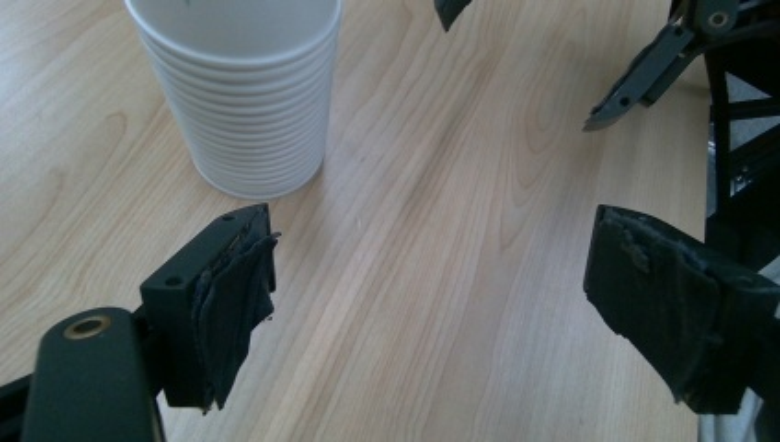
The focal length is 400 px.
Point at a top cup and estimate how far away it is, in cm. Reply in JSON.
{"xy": [234, 34], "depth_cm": 12.0}
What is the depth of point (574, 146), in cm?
27.1
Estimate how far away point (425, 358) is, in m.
0.194
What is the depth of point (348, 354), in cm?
18.8
